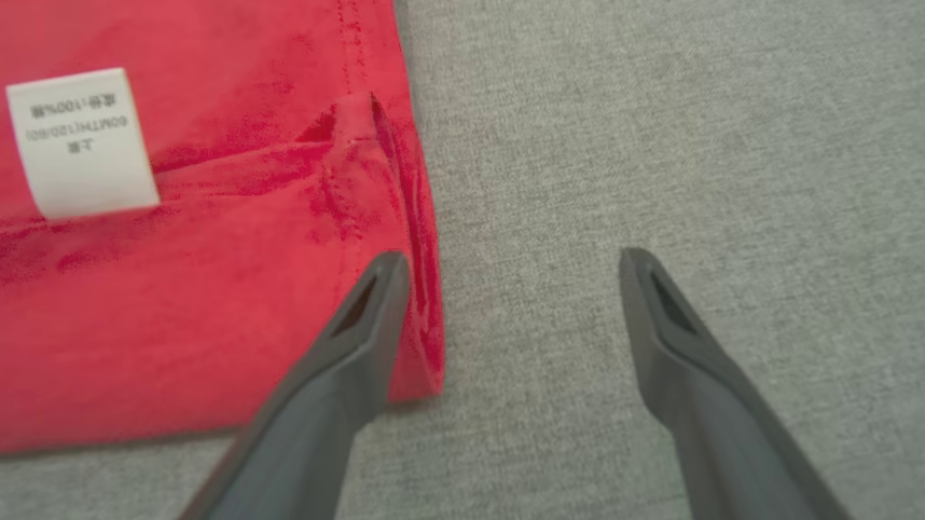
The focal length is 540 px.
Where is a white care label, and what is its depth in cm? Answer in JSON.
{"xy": [79, 139], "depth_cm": 11.7}
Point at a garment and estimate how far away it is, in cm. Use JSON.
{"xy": [12, 330], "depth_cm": 11.5}
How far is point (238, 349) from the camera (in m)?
0.109
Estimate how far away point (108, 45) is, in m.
0.178
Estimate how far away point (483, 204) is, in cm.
13.3
